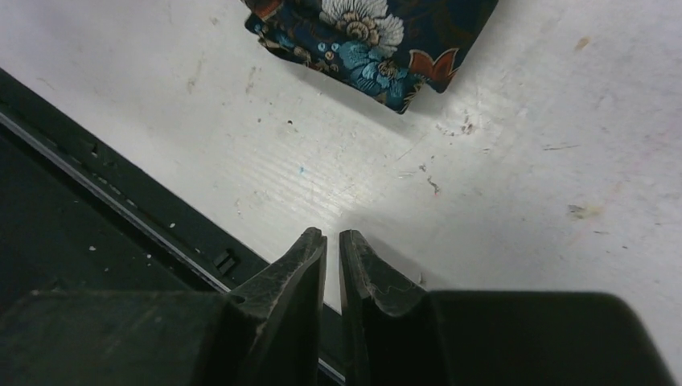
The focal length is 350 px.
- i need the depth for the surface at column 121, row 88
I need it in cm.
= 20.5
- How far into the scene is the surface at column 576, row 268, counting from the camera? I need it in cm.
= 14.0
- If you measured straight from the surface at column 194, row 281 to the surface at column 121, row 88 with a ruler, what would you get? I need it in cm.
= 12.2
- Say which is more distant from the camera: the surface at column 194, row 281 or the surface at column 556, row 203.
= surface at column 194, row 281
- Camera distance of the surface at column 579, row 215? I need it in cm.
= 13.9
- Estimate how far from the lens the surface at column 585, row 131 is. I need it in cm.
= 13.6
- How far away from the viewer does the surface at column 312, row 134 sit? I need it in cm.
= 17.1
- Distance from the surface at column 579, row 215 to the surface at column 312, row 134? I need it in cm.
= 12.0
